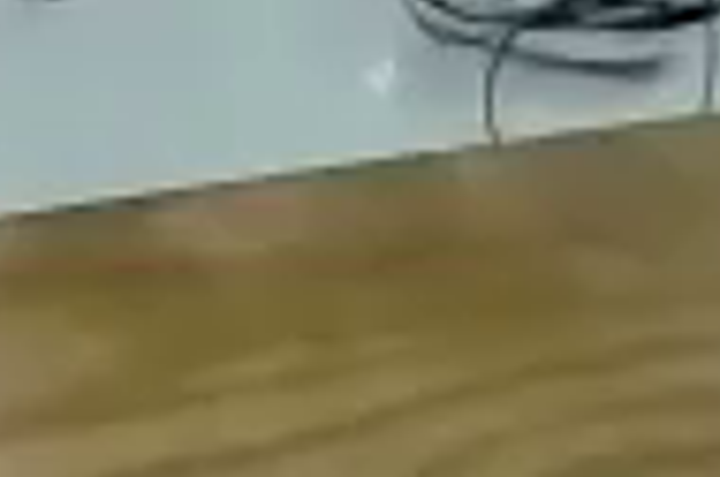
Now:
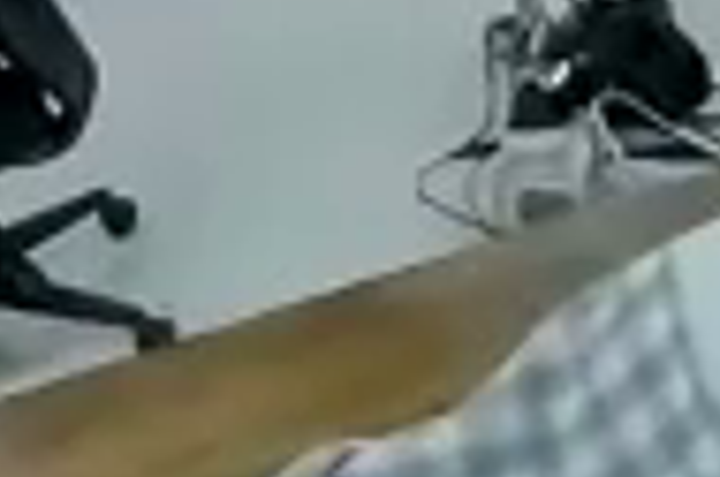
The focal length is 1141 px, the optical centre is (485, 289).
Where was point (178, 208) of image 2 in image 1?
out of view
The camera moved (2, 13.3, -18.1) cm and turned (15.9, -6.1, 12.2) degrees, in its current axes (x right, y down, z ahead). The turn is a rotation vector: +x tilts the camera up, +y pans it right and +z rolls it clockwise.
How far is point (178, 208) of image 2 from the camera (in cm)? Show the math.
Same point in image 1: out of view, so can't triangulate
Depth ≈ 192.7 cm
